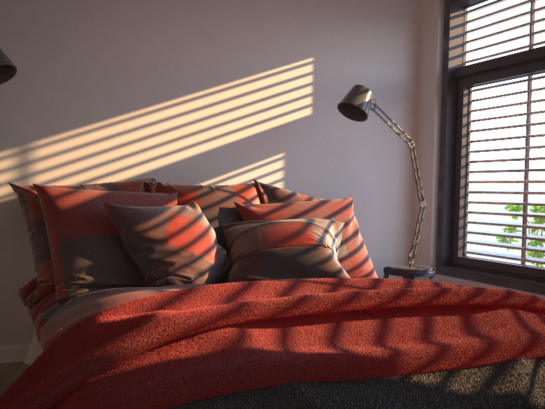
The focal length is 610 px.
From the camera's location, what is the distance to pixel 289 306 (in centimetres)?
182

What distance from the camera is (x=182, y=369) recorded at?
1.57 metres

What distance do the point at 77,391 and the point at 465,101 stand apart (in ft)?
11.3

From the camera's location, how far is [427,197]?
4.36 m

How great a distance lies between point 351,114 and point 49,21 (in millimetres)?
1790

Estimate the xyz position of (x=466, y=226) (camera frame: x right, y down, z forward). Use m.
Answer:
(1.35, 0.15, 4.24)

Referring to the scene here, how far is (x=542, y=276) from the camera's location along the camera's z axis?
3581mm

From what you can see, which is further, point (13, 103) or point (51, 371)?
point (13, 103)

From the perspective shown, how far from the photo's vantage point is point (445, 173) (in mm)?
4275

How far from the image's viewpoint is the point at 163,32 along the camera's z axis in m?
3.68

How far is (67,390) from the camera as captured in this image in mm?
1549

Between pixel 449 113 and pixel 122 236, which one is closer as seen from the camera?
pixel 122 236

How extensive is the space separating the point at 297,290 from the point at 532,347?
80 cm

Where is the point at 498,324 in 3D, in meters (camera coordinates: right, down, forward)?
(0.77, 0.41, 2.08)

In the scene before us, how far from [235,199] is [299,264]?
81cm

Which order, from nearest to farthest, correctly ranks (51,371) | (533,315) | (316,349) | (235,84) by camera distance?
1. (316,349)
2. (51,371)
3. (533,315)
4. (235,84)

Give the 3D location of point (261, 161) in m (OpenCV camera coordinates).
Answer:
(-0.07, -0.27, 3.96)

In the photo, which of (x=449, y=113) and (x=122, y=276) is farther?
(x=449, y=113)

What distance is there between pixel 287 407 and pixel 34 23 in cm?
273

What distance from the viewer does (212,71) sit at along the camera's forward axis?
3811 mm

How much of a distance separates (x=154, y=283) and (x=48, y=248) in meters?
0.64

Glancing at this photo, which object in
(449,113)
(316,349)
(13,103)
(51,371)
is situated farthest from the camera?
(449,113)

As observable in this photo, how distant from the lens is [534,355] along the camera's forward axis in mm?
1954
